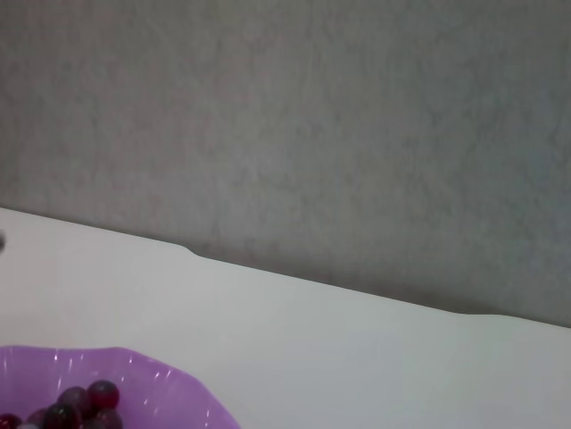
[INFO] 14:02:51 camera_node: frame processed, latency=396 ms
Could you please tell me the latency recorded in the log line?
396 ms

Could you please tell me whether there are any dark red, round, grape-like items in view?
Yes, there are.

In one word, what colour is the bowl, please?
Purple

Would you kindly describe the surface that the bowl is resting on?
The bowl is resting on a plain white tabletop.

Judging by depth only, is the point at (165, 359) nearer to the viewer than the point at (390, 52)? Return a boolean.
True

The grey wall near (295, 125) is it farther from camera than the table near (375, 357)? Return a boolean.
True

